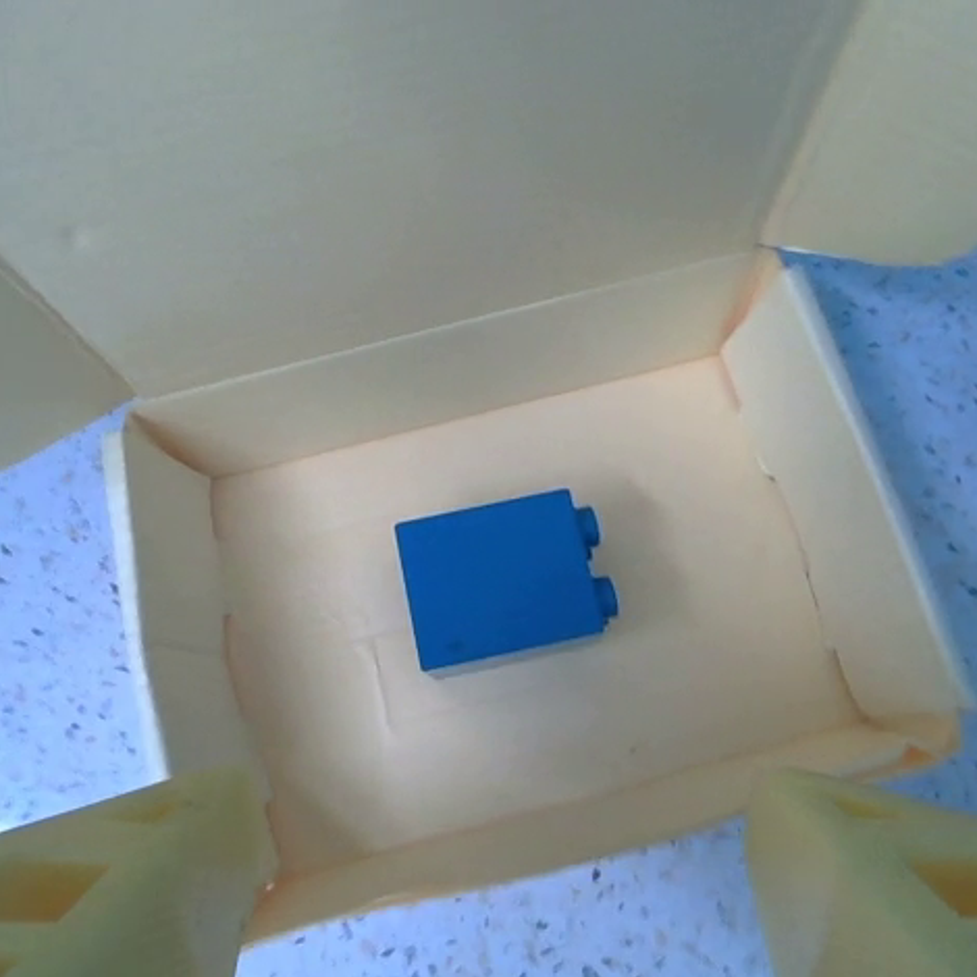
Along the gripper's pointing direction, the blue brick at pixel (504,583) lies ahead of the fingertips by 3.1 inches.
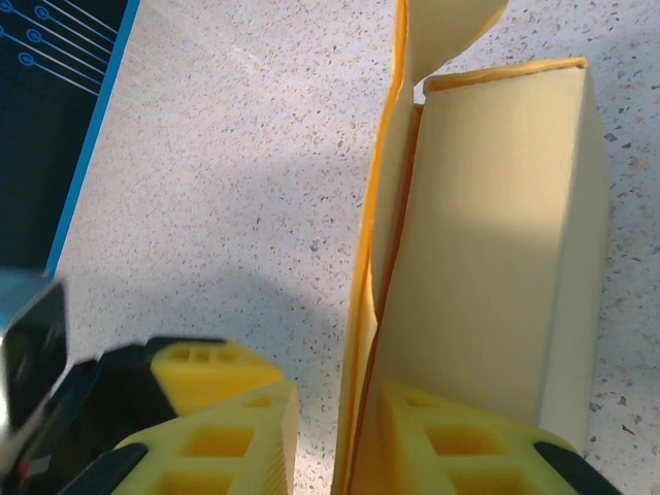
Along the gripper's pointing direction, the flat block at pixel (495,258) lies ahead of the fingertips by 0.3 inches.
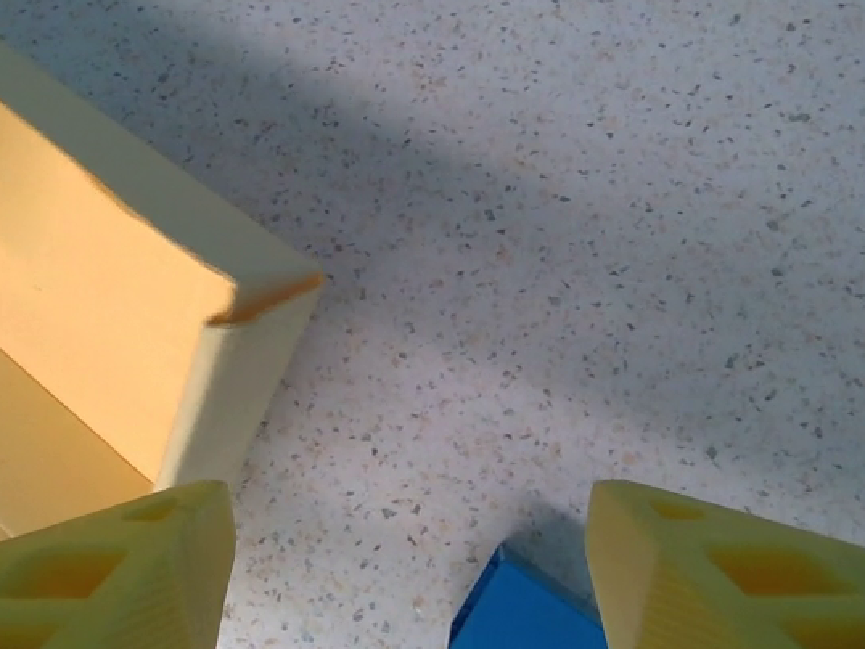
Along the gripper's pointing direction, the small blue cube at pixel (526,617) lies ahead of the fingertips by 1.9 inches.
